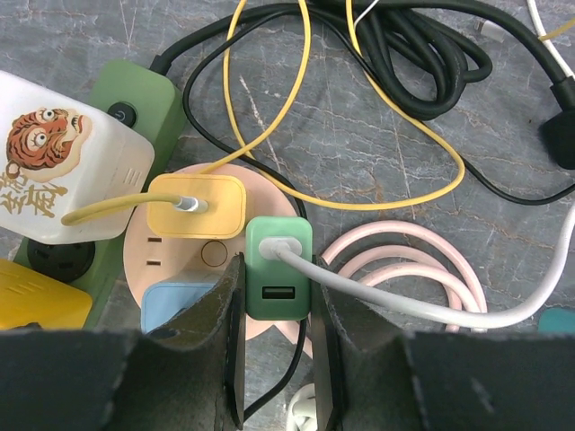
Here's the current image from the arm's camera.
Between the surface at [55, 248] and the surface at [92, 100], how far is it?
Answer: Approximately 0.085 meters.
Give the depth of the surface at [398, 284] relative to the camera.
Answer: Approximately 0.220 meters.
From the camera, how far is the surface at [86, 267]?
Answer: Approximately 0.192 meters.
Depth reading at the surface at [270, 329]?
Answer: Approximately 0.219 meters.
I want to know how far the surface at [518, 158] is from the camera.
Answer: Approximately 0.222 meters.
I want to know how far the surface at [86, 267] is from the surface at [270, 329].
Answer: Approximately 0.112 meters.
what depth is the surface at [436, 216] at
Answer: Approximately 0.221 meters.
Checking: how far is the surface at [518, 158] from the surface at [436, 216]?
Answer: Approximately 0.066 meters.
